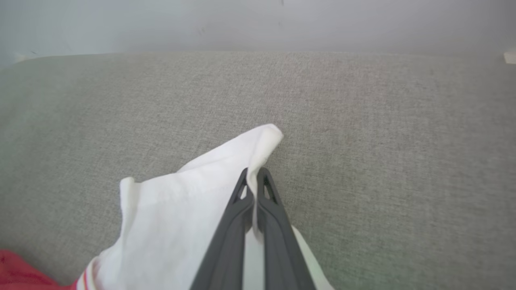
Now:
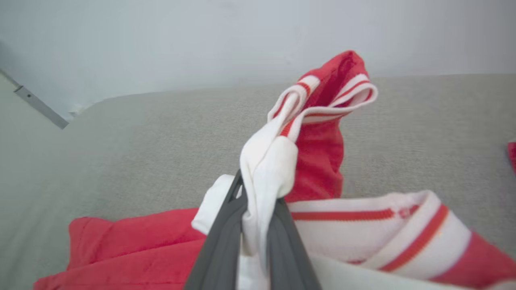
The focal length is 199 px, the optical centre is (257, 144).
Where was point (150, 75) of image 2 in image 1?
[75, 20]
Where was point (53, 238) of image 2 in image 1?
out of view
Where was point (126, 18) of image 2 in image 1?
out of view
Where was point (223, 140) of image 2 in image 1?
[108, 220]
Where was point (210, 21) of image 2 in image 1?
out of view
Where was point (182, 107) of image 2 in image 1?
[69, 118]
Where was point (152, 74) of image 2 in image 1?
[77, 18]
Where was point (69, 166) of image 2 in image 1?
out of view
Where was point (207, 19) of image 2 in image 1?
out of view
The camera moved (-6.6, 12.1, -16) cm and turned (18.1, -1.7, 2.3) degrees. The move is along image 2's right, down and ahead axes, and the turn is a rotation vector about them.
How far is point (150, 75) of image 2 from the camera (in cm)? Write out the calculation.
Match in image 1: (75, 20)
Lens distortion: too large to triangulate
Depth ≈ 72.5 cm
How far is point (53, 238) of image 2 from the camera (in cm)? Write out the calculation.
Match in image 1: out of view, so can't triangulate
Depth ≈ 28.1 cm
